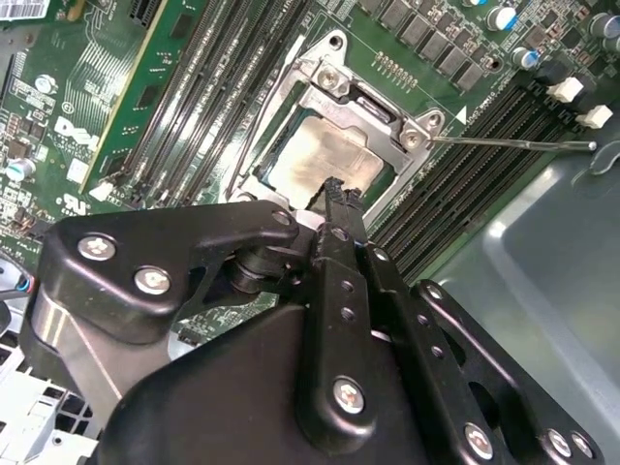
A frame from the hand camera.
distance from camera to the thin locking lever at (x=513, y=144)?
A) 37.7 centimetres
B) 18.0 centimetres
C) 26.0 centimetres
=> B
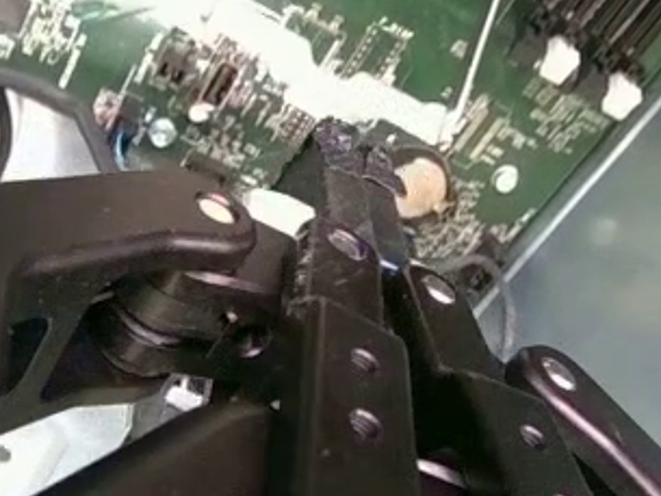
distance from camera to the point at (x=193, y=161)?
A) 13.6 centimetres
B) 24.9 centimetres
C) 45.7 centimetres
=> B
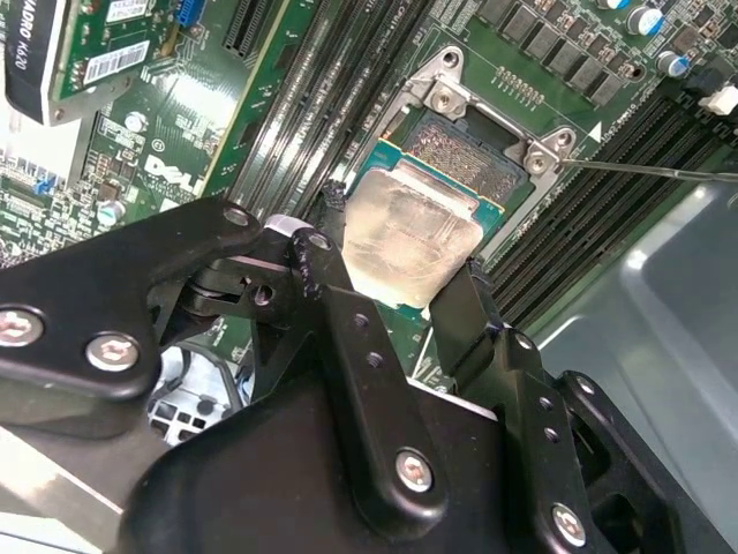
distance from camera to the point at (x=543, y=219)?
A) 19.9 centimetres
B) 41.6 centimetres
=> A
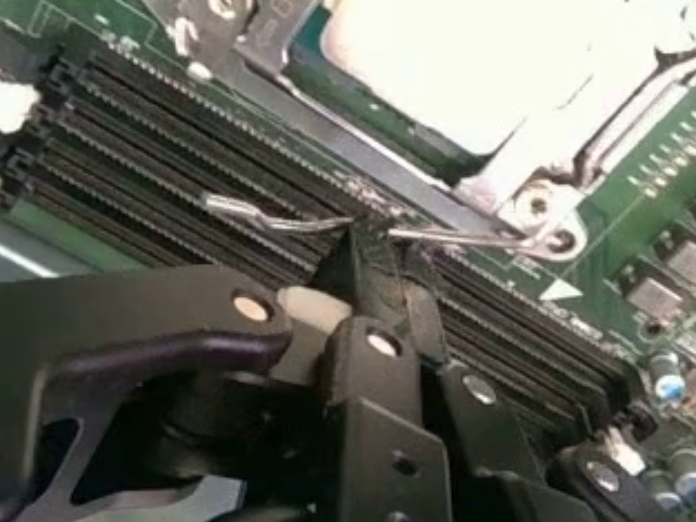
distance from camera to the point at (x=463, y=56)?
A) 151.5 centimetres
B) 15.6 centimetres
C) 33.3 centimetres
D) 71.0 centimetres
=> B
